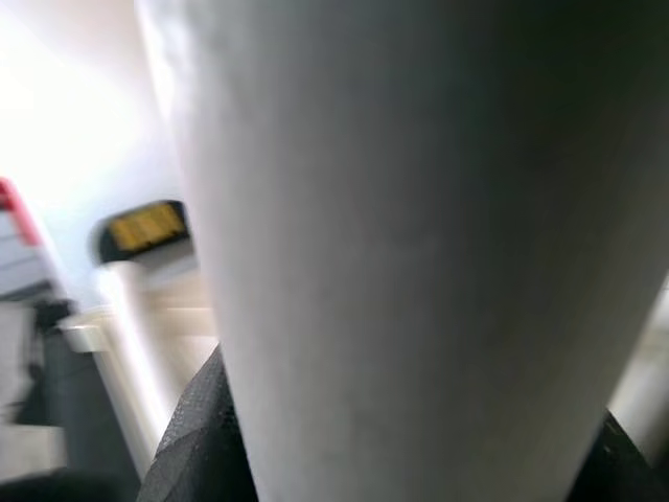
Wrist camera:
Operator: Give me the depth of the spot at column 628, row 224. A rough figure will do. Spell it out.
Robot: forty-seven millimetres
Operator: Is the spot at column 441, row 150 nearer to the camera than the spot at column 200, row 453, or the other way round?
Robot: the spot at column 441, row 150
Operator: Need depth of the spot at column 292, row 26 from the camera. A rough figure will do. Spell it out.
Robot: forty millimetres
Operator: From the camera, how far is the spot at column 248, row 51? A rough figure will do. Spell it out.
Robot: forty-three millimetres
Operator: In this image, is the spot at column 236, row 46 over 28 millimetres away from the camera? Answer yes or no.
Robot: yes
